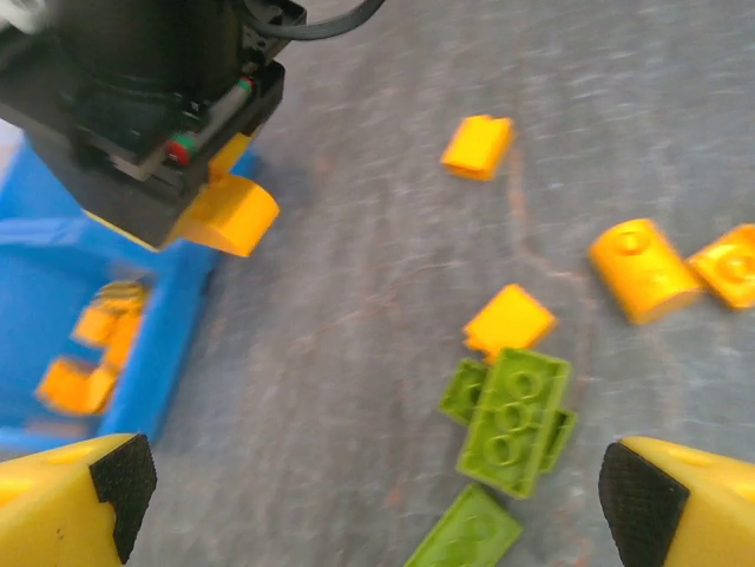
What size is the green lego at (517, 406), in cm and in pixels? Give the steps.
Actual size ≈ 6.3 cm
Edge pixels: (492, 484), (534, 354)
Size in the image = √((534 - 492)² + (484 - 354)²) = 137 px
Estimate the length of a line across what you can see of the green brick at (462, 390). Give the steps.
Actual size ≈ 3.3 cm
Edge pixels: (452, 418), (473, 360)
Size in the image = √((473 - 452)² + (418 - 360)²) = 62 px
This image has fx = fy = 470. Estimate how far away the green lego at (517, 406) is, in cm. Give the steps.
Distance = focal length · actual size / size in the image = 470 · 6.3 / 137 = 21.6 cm
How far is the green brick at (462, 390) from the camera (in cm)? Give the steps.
Distance = focal length · actual size / size in the image = 470 · 3.3 / 62 = 25.0 cm
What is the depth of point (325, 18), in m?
0.48
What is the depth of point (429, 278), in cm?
31.2
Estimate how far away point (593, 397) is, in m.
0.24
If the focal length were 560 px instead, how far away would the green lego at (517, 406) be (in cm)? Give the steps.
Distance = focal length · actual size / size in the image = 560 · 6.3 / 137 = 25.8 cm
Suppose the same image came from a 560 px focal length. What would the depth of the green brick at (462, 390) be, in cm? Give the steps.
Distance = focal length · actual size / size in the image = 560 · 3.3 / 62 = 29.8 cm
